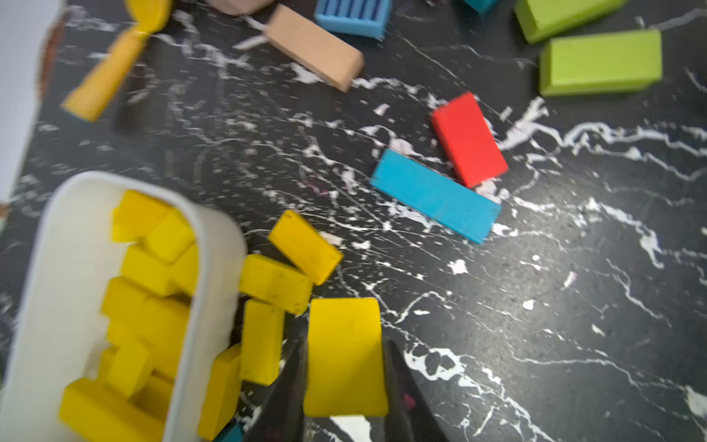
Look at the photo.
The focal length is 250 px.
Estimate how far from the lens the spot at (80, 146) is. Report lengths in cm. Format: JSON
Answer:
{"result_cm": 28.4}
What's the depth of the spot at (397, 426) in this frame in cm? Format: JSON
Answer:
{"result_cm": 7.0}
In terms of depth, which comes first from the camera: the spot at (637, 210) or the spot at (88, 223)? Format: JSON
Answer:
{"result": "spot at (637, 210)"}
